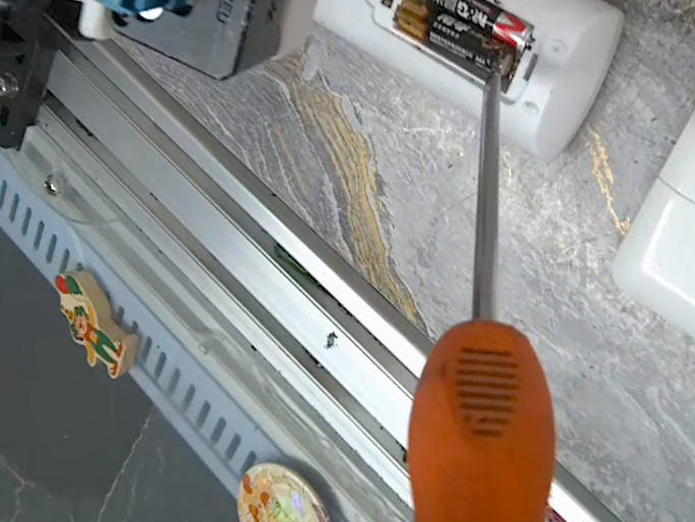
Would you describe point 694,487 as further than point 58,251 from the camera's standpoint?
No

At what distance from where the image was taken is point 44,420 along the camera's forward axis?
16.99 inches

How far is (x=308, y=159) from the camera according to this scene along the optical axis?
0.282 meters

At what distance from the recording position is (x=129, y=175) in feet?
1.148

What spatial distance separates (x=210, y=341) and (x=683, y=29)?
0.241 meters

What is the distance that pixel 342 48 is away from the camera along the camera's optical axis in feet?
0.851

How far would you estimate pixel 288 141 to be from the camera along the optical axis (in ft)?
0.937

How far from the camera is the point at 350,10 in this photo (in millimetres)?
230

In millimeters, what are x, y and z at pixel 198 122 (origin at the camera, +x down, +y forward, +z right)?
(-59, 313, -63)

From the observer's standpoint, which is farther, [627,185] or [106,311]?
[106,311]

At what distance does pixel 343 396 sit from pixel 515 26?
170mm

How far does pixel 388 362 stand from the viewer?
28.7cm

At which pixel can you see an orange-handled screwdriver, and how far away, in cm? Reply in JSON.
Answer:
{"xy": [480, 451], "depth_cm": 9.3}

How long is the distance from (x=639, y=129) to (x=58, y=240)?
0.991 ft

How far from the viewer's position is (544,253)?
23.2cm

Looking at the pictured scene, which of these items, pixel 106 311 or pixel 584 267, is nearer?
pixel 584 267

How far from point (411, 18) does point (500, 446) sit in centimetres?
15.4

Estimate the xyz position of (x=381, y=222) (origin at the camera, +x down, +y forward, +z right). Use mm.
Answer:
(-15, 269, 15)
